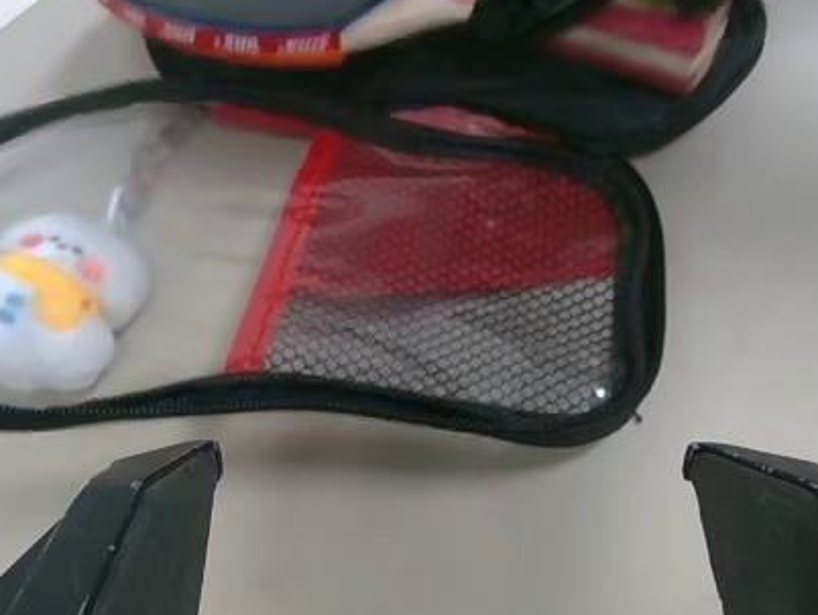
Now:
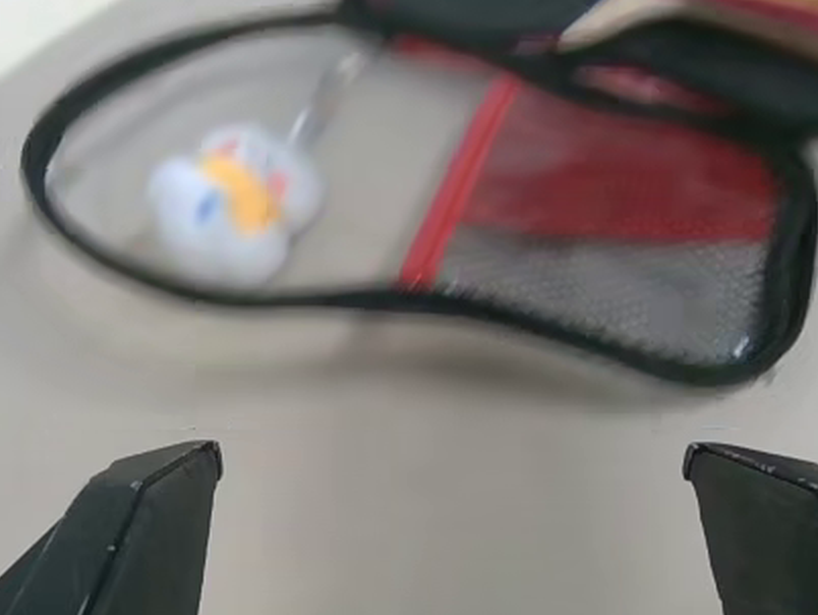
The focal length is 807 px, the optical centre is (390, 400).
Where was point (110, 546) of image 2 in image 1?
on the gripper
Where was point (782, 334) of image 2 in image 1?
[642, 375]
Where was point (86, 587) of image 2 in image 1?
on the gripper
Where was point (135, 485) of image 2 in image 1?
on the gripper
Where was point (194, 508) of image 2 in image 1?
on the gripper
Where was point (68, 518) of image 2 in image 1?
on the gripper
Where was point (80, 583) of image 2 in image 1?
on the gripper
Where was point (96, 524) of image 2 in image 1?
on the gripper
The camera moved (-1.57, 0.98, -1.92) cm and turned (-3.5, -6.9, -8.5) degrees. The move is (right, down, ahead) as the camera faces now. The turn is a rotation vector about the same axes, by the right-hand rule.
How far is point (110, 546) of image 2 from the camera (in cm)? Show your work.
Match in image 1: it moves with the camera, so can't triangulate
Depth ≈ 6.9 cm
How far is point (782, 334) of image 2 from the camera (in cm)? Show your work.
Match in image 1: (642, 375)
Lens distortion: small
With the camera's turn undone = (642, 375) rotated by (3.5, 6.9, 8.5) degrees = (759, 370)
Shift in y = 370 - 334 = 36 px
Pixels from centre = 370 - 400 = -30 px
Depth = (focal length * move down - pixels from centre * move ahead) / shift = (807 * 0.98 - (-30) * (-1.92)) / 36 = (790.86 - 57.6) / 36 = 733.26 / 36 = 20.4 cm
